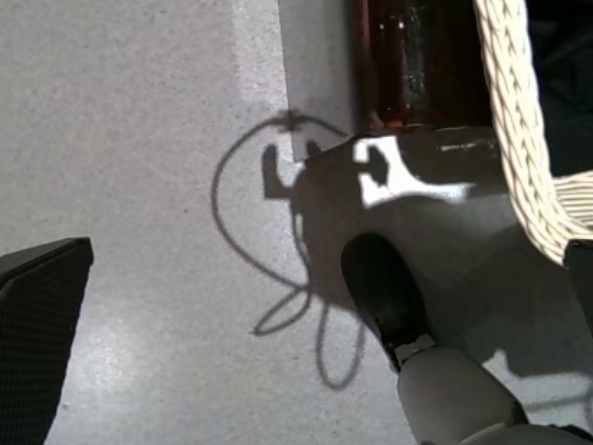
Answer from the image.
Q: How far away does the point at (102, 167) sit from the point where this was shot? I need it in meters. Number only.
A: 0.614
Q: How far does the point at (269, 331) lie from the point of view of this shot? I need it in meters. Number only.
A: 0.611
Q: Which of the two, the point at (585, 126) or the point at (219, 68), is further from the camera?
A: point at (219, 68)
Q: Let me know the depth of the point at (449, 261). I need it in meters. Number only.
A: 0.595
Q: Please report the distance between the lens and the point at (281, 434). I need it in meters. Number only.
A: 0.617
